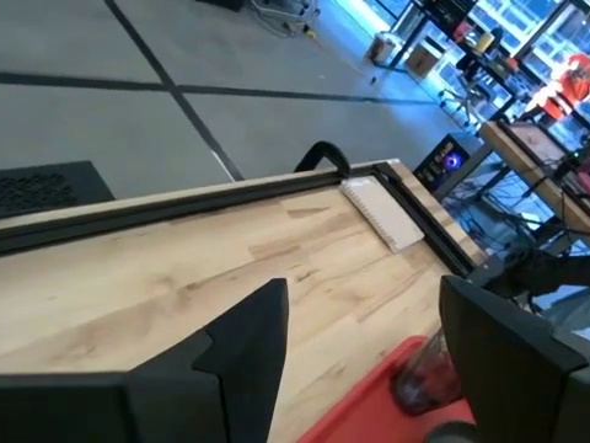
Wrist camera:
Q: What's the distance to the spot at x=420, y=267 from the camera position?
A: Its depth is about 76.7 centimeters.
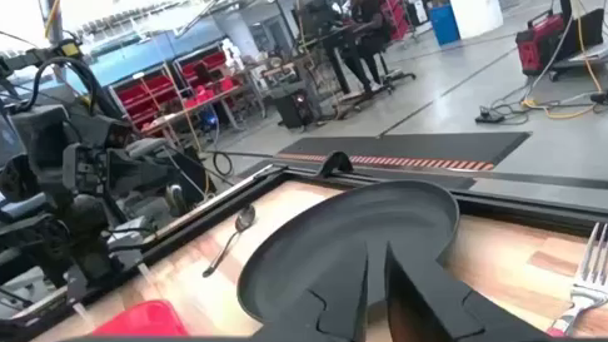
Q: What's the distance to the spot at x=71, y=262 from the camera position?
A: Its depth is about 68.6 centimeters.
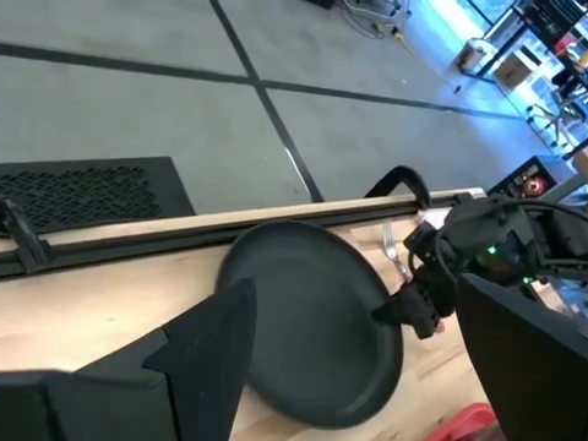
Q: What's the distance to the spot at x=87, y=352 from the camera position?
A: Its depth is about 36.3 centimeters.
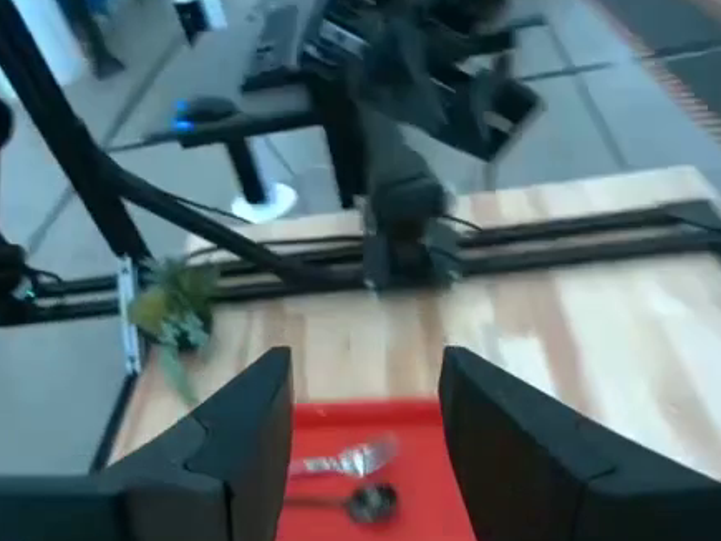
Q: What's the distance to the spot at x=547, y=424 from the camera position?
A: Its depth is about 7.4 centimeters.
